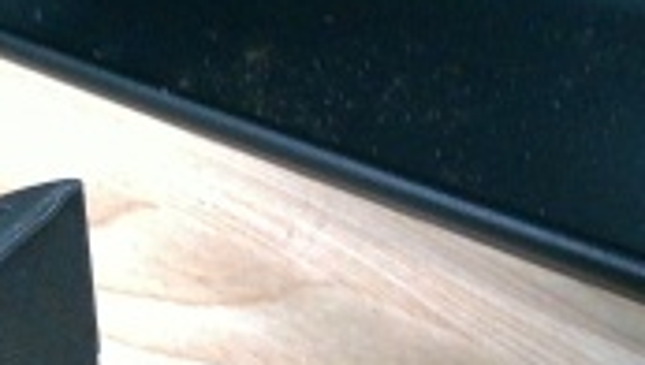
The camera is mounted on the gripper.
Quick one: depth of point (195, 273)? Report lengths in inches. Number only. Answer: 7.2
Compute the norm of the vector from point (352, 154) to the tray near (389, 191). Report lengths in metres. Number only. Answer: 0.013
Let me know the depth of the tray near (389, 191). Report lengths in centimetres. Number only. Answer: 17.9
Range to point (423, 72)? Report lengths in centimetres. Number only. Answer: 19.6
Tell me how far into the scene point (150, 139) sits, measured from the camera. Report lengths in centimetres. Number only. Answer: 20.6
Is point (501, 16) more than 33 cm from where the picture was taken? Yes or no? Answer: No.
